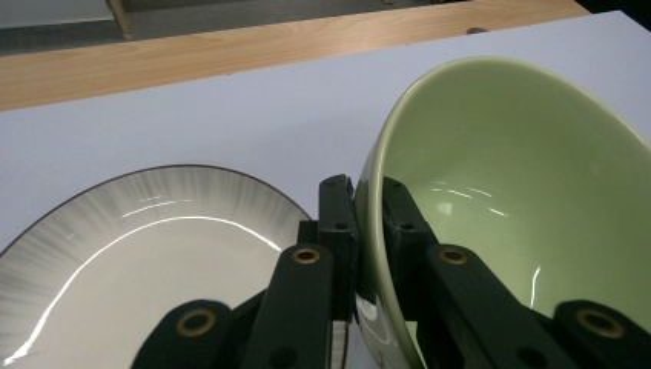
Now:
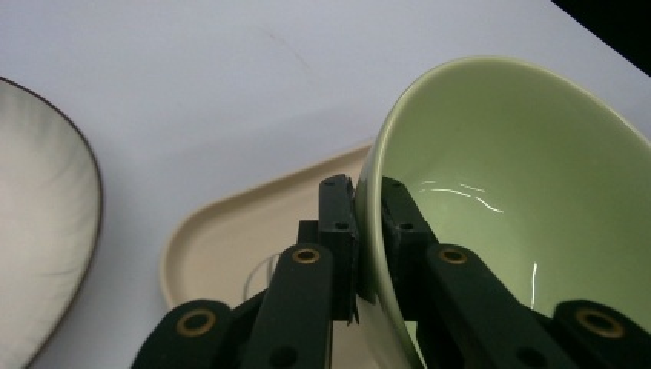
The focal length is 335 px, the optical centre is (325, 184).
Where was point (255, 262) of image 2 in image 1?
hidden
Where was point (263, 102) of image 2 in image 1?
hidden
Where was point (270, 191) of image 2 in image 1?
hidden
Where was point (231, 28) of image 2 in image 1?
[382, 107]
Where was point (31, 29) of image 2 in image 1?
[241, 119]
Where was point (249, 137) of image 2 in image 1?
hidden
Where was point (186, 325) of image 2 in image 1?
on the gripper
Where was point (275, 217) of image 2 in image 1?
hidden
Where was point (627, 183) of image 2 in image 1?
out of view
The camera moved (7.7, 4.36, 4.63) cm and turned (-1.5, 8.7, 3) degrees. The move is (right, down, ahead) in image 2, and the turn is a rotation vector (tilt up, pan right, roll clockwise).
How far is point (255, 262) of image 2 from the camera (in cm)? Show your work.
Match in image 1: hidden, so can't triangulate
Depth ≈ 16.9 cm
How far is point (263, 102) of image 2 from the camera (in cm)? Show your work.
Match in image 1: hidden, so can't triangulate
Depth ≈ 23.2 cm
